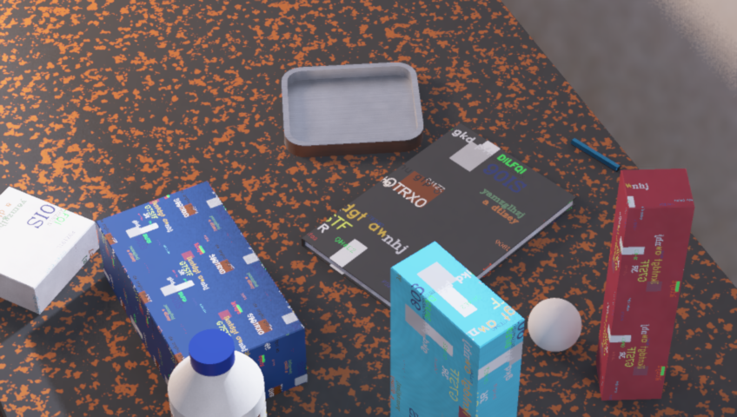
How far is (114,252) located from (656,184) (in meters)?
0.411

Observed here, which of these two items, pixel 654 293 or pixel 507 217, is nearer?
pixel 654 293

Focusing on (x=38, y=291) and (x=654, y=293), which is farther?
(x=38, y=291)

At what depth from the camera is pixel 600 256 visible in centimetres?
139.4

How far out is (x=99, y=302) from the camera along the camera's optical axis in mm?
1365

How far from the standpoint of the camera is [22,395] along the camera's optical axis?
4.270ft

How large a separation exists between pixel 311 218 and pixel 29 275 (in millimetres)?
231

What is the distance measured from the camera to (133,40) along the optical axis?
158.4cm

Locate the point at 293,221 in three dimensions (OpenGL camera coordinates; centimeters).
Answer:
(-6.0, -1.0, -142.5)

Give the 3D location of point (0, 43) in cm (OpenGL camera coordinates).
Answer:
(-32.9, 14.7, -158.2)

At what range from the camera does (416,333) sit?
3.851 feet

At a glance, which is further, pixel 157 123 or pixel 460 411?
pixel 157 123

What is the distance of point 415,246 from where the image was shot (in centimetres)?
139.1

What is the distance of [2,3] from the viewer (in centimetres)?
162.3

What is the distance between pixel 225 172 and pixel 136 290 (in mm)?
202

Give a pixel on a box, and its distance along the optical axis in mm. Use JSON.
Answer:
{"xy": [40, 248], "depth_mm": 1363}

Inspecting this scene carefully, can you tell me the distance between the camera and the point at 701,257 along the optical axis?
54.84 inches

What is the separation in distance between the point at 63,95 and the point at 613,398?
1.828 feet
